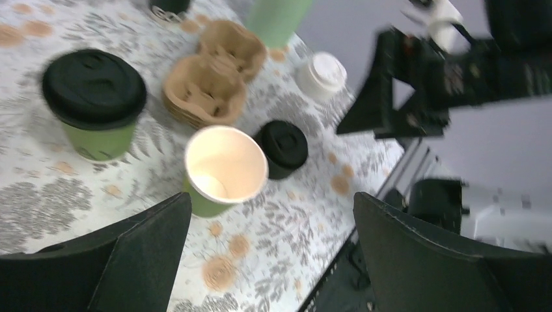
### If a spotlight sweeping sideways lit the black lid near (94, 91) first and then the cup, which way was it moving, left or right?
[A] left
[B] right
[B]

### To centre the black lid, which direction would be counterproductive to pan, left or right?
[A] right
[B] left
[A]

